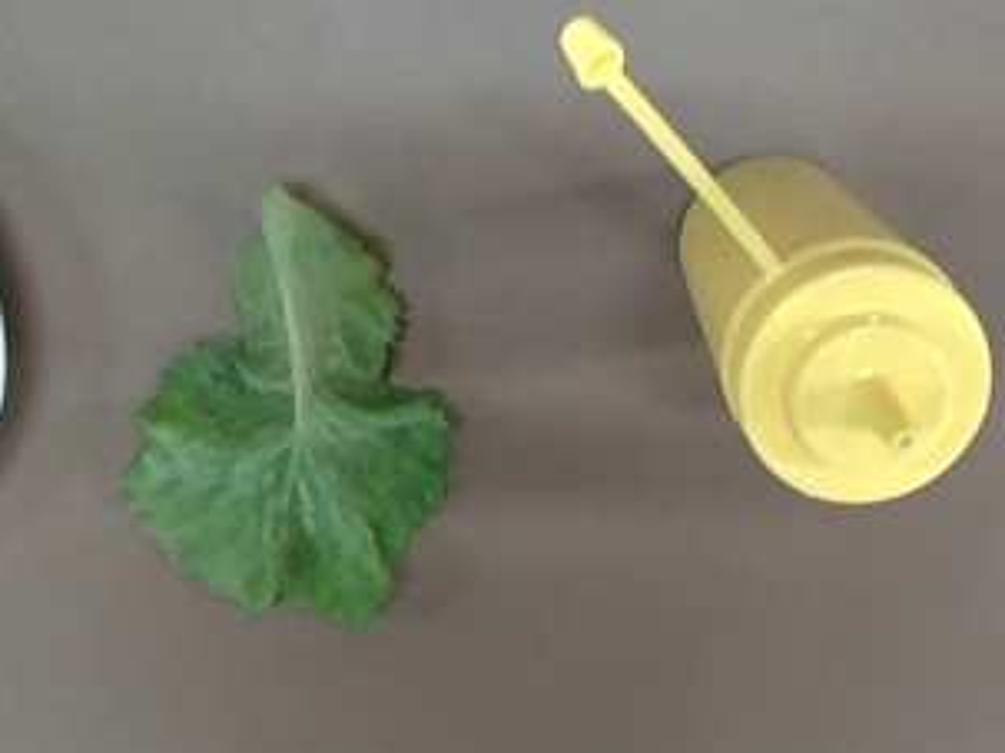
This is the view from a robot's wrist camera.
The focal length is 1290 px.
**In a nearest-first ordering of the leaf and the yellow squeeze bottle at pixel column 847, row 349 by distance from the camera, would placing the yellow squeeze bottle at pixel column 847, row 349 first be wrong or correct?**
Correct

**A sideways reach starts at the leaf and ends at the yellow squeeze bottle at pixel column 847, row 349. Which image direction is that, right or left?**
Right

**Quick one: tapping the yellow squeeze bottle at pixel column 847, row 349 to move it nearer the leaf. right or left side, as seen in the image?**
Right

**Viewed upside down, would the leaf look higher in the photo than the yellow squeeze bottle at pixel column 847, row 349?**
Yes

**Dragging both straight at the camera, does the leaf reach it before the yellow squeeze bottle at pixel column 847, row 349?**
No

